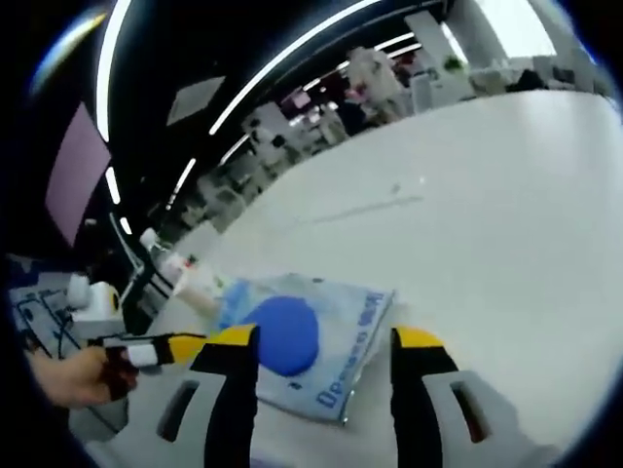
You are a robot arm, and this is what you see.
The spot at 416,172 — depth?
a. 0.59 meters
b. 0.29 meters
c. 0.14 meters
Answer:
b
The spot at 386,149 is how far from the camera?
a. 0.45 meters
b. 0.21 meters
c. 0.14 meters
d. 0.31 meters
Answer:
a
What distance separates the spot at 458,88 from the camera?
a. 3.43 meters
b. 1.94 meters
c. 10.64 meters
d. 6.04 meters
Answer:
b
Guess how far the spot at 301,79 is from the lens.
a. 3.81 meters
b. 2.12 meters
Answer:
a
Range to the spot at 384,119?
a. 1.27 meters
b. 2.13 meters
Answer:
b
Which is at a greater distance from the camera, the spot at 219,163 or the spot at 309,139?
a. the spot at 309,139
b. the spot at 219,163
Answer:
b
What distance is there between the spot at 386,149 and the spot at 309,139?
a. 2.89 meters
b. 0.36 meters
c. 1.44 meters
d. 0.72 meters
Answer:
a
